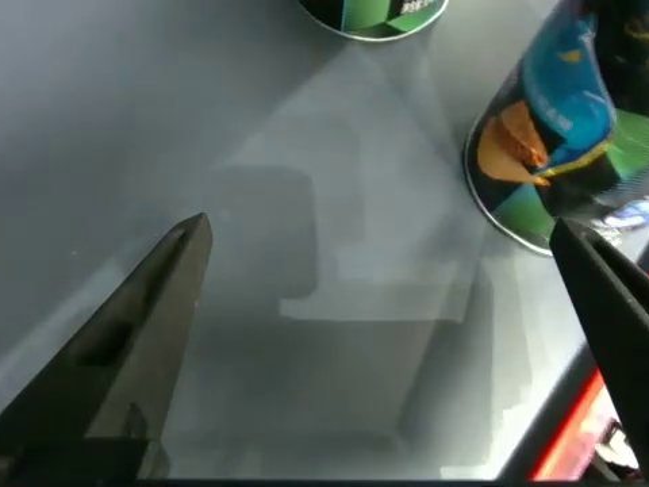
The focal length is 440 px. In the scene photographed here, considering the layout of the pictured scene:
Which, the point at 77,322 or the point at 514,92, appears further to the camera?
the point at 77,322

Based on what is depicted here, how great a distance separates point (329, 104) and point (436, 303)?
87 millimetres

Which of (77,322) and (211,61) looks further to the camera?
(211,61)

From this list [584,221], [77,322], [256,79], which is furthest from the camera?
[256,79]

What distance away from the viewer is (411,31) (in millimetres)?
180

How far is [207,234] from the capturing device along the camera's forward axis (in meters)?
0.127

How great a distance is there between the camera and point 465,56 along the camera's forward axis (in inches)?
7.07

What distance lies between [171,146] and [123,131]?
0.064 feet

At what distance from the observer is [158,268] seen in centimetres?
10.3

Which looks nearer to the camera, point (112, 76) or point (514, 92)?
point (514, 92)

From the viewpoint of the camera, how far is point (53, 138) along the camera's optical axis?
17.0 centimetres

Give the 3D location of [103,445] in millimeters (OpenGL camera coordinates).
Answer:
(-32, -29, -65)

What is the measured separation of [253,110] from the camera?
0.173 metres

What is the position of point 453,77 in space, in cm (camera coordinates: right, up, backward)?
(5.3, 6.7, -17.7)

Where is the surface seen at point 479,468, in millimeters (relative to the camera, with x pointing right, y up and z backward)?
(48, -70, -132)

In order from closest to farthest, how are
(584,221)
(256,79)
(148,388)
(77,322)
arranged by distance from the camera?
1. (148,388)
2. (584,221)
3. (77,322)
4. (256,79)

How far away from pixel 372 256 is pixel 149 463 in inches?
4.06

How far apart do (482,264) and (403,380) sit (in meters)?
0.049

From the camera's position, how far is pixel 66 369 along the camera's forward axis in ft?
0.254

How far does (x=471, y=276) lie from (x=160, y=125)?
0.129 m

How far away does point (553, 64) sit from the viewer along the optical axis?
10.2 cm

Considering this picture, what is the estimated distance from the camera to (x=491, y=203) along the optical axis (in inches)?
5.93

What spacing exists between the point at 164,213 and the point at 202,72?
61 mm
